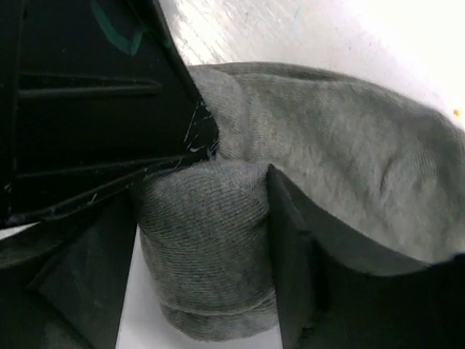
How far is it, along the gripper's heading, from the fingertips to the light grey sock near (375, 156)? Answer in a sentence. For the fingertips to be even with the light grey sock, the arm must advance 0.8 centimeters.
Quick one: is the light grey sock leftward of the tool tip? No
